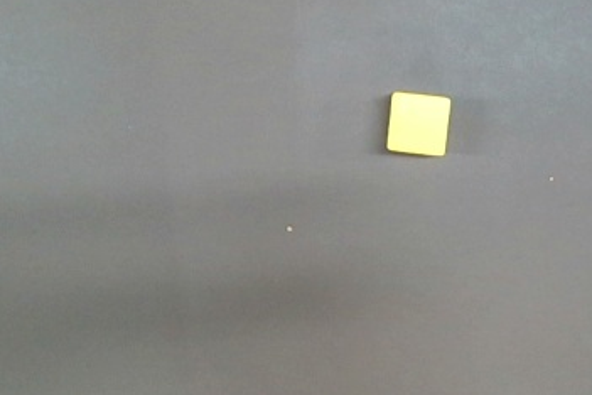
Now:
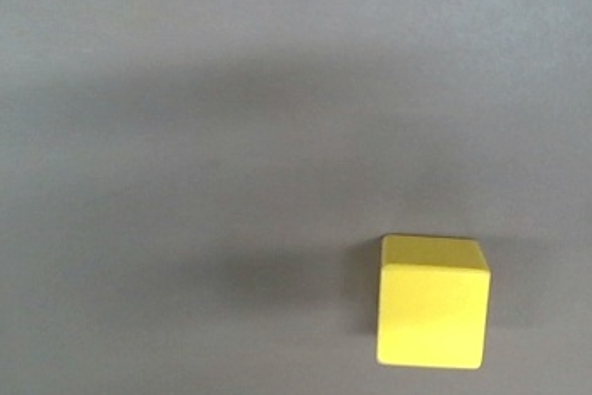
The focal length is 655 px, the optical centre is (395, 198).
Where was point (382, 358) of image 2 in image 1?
[388, 147]
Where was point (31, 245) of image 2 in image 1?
[186, 87]
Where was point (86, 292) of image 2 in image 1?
[215, 118]
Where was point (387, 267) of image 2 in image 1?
[395, 94]
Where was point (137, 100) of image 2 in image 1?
[259, 4]
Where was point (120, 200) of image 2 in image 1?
[242, 62]
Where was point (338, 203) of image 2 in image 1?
[368, 71]
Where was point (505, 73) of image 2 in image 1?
[465, 0]
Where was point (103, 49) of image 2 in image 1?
out of view
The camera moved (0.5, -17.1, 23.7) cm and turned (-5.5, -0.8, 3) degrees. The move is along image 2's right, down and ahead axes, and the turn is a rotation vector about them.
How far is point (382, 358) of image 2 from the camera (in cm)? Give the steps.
In image 1: (388, 147)
Lens distortion: small
Without the rotation = (388, 147) rotated by (5.5, 0.8, -3) degrees = (393, 83)
Shift in y = 83 − 358 = -275 px
Pixels from centre = 83 − 198 = -115 px
Depth = (focal length × move down − pixels from centre × move ahead) ÷ shift = (655 × (-17.1) − (-115) × 23.7) ÷ (-275) = (-11200.5 − (-2725.5)) ÷ (-275) = -8475 ÷ (-275) = 30.8 cm
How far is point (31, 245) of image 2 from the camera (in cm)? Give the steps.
In image 1: (186, 87)
Lens distortion: small
Without the rotation = (186, 87) rotated by (5.5, 0.8, -3) degrees = (185, 33)
Shift in y = 33 − 245 = -212 px
Pixels from centre = 33 − 198 = -165 px
Depth = (focal length × move down − pixels from centre × move ahead) ÷ shift = (655 × (-17.1) − (-165) × 23.7) ÷ (-212) = (-11200.5 − (-3910.5)) ÷ (-212) = -7290 ÷ (-212) = 34.4 cm
